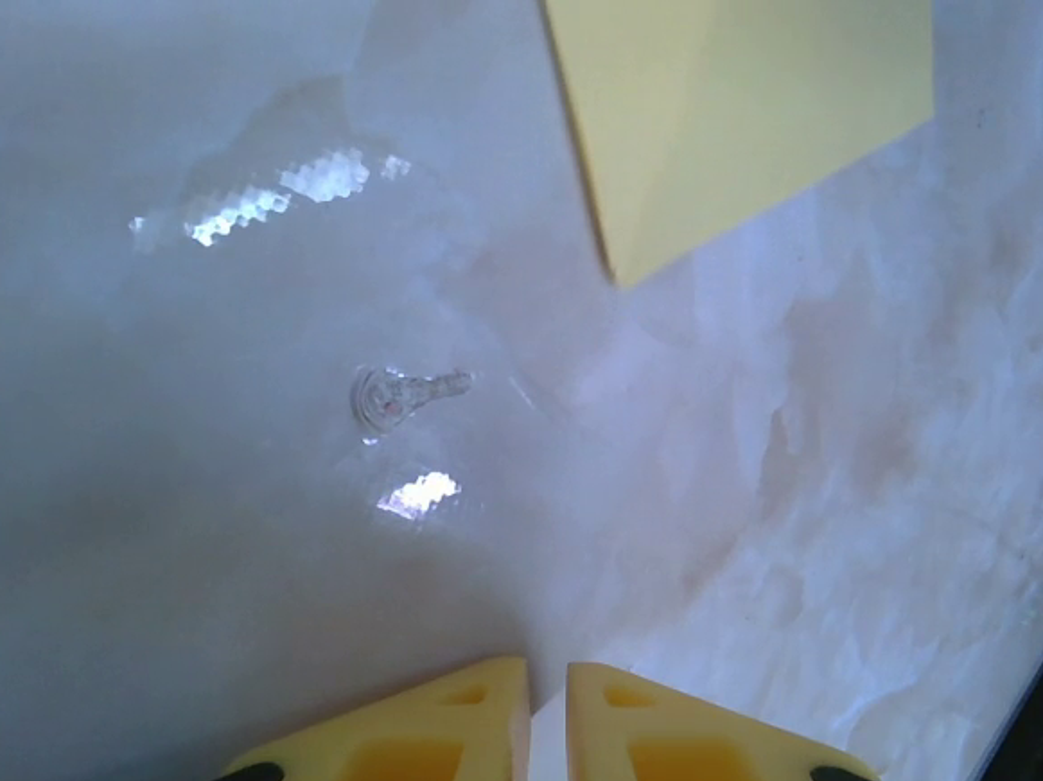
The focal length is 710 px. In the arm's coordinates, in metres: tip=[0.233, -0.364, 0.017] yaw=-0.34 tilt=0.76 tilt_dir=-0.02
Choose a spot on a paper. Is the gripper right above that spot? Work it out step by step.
Paper: pixel (747, 108)
Going straight down, the gripper lands at: (530, 685)
Offset right in the image ≈ 0.041 m
Offset up in the image ≈ 0.078 m
Image right, in the arm's axes = (cos(yaw), sin(yaw)) = (cos(-0.34), sin(-0.34)) = (0.943, -0.333)
Image up, in the arm's axes = (-sin(yaw), cos(yaw)) = (0.333, 0.943)
Move = offset right × image right + offset up × image up = 0.041 × (0.943, -0.333) + 0.078 × (0.333, 0.943) = (0.065, 0.060) m
Goal = tip + move = (0.233, -0.364) + (0.065, 0.060) = (0.298, -0.304) m
Length of the move = √(0.065² + 0.060²) = 0.088 m
Lined up (within 0.02 m)? 0.088 ≥ 0.02, so no
